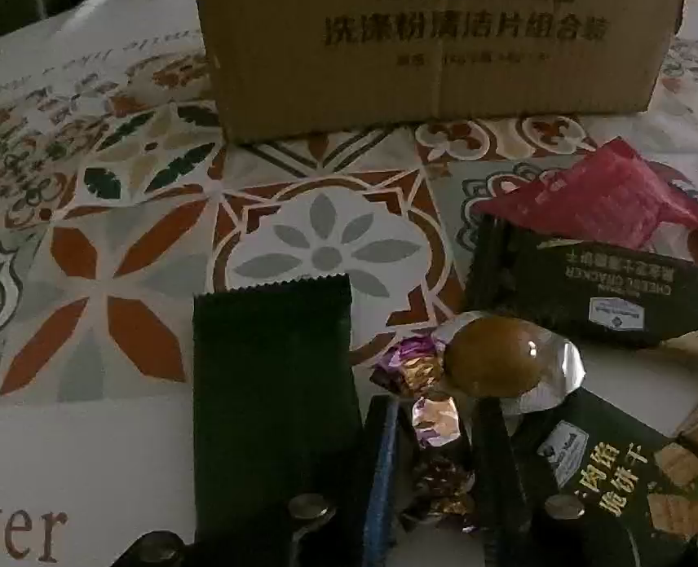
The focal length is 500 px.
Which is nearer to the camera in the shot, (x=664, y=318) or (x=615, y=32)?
(x=664, y=318)

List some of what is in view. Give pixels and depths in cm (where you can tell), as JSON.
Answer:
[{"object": "green cracker bag", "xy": [653, 486], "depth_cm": 10.4}, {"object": "flat dark green packet", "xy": [274, 384], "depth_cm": 13.9}, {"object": "clear silver wrapper", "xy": [502, 360]}]

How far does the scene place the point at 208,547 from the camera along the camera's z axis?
0.073 metres

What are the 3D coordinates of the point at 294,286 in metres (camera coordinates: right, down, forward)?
(-0.018, 0.001, 0.161)

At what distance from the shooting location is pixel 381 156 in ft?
0.729

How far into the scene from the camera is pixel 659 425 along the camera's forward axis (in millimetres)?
125

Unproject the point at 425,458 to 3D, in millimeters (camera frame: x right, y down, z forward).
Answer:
(17, 42, 115)

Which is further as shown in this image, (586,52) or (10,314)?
(586,52)

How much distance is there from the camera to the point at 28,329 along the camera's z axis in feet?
0.565

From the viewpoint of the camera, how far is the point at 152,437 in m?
0.140

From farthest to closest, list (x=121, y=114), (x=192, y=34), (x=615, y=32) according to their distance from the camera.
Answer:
(x=192, y=34) > (x=121, y=114) > (x=615, y=32)

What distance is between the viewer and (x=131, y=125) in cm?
26.8

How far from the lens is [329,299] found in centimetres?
15.7

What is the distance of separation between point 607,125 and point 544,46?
0.207ft

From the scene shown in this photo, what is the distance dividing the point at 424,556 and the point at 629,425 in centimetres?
6.6

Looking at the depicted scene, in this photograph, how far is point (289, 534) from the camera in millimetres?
74

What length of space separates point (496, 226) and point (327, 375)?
74 millimetres

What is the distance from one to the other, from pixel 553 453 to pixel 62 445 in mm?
149
